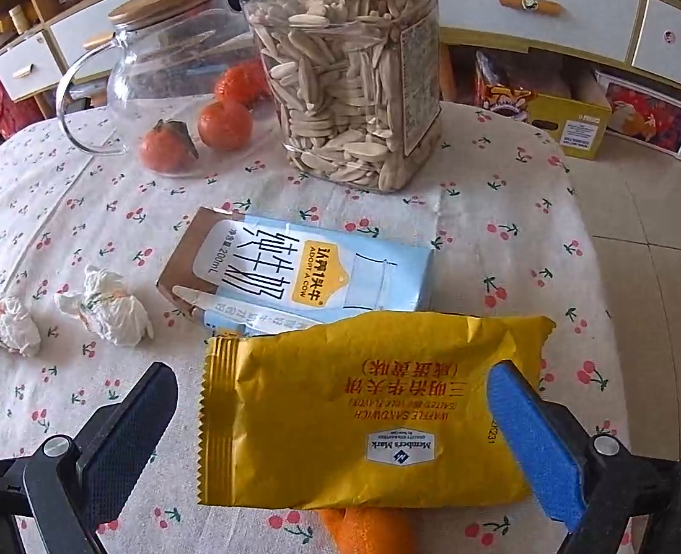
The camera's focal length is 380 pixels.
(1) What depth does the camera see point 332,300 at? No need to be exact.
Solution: 0.15 m
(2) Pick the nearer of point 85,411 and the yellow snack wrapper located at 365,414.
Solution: The yellow snack wrapper located at 365,414
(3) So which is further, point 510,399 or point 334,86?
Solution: Point 334,86
